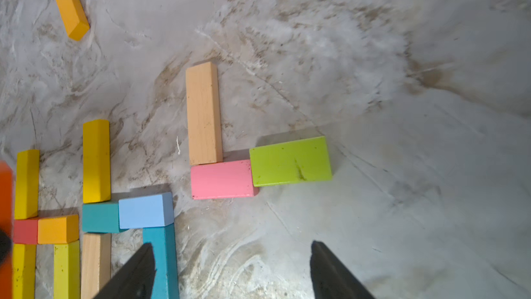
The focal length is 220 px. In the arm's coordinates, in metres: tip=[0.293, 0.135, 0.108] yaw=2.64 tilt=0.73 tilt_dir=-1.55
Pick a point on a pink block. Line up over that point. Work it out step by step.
Pink block: pixel (221, 179)
Spot straight below the gripper: (281, 213)
Error right in the picture: about -0.047 m
Error up in the picture: about 0.026 m
Picture right, in the arm's axes = (cos(yaw), sin(yaw)) = (cos(2.64), sin(2.64)) = (-0.877, 0.481)
Picture up, in the arm's axes = (-sin(yaw), cos(yaw)) = (-0.481, -0.877)
Move = error right * picture right + error up * picture up = -0.047 * (-0.877, 0.481) + 0.026 * (-0.481, -0.877) = (0.029, -0.045) m
Target = tip + move = (0.293, 0.135) + (0.029, -0.045) = (0.322, 0.090) m
Length of the move = sqrt(0.029^2 + (-0.045)^2) = 0.054 m
Lined up already (within 0.02 m)? 0.054 >= 0.02, so no
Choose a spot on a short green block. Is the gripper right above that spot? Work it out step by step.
Short green block: pixel (99, 214)
Spot straight below the gripper: (281, 213)
Error right in the picture: about -0.199 m
Error up in the picture: about -0.015 m
Picture right, in the arm's axes = (cos(yaw), sin(yaw)) = (cos(2.64), sin(2.64)) = (-0.877, 0.481)
Picture up, in the arm's axes = (-sin(yaw), cos(yaw)) = (-0.481, -0.877)
Move = error right * picture right + error up * picture up = -0.199 * (-0.877, 0.481) + (-0.015) * (-0.481, -0.877) = (0.182, -0.083) m
Target = tip + move = (0.293, 0.135) + (0.182, -0.083) = (0.475, 0.052) m
Length of the move = sqrt(0.182^2 + (-0.083)^2) = 0.200 m
Lined up (within 0.02 m)? 0.200 >= 0.02, so no
